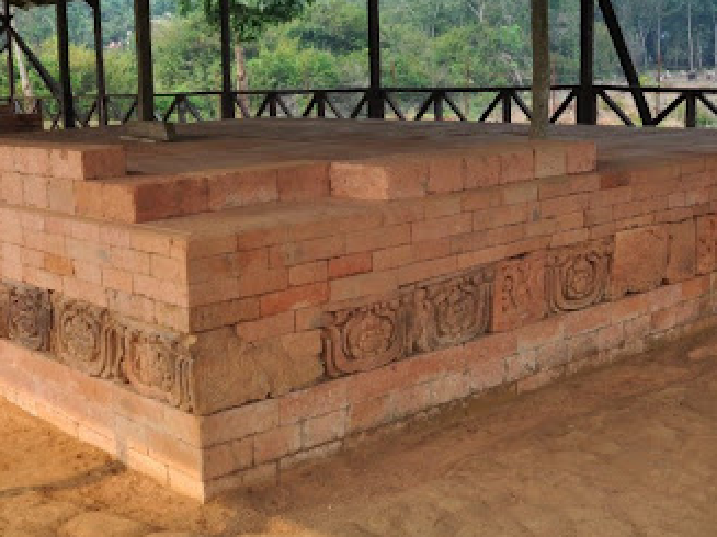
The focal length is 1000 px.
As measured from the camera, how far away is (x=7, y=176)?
18.5ft

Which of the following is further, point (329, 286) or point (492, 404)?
point (492, 404)

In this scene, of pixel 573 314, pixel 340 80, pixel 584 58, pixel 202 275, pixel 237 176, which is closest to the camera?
pixel 202 275

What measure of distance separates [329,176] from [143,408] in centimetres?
166

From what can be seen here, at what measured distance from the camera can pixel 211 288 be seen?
14.1 ft

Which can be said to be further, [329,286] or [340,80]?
[340,80]

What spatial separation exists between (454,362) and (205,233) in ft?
5.70

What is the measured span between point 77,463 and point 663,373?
351 centimetres

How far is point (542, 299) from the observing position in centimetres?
594

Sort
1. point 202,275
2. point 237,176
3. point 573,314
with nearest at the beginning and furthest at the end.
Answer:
point 202,275 < point 237,176 < point 573,314

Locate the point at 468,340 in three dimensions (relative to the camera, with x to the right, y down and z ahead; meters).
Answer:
(0.58, 0.39, 5.50)

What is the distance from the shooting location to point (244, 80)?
113 ft

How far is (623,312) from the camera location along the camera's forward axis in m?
6.47

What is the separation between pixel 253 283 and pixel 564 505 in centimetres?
163

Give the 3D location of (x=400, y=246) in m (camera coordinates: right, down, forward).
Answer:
(0.20, -0.11, 5.07)

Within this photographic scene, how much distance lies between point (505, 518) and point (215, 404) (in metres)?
1.31

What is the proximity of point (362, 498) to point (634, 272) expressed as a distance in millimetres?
2824

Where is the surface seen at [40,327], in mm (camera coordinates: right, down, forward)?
(-1724, 324, 5278)

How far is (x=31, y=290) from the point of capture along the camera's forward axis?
208 inches

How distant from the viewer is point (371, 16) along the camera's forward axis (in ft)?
47.1

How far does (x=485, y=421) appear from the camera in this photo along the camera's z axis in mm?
5456

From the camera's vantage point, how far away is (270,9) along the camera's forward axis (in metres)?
24.5

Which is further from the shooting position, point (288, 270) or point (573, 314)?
point (573, 314)
